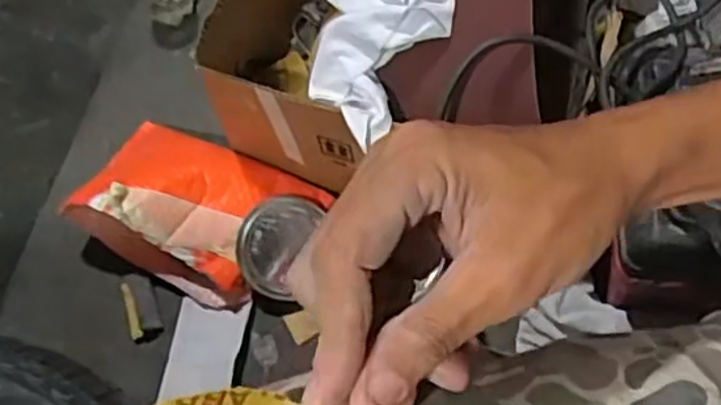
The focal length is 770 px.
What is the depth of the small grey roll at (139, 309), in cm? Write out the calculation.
Edges: (132, 274), (149, 341)
True span ≈ 6.4 cm
Apparent span = √((149 − 132)² + (341 − 274)²) = 69 px
Depth = focal length × true span ÷ apparent span = 770 × 6.4 ÷ 69 = 71.4 cm
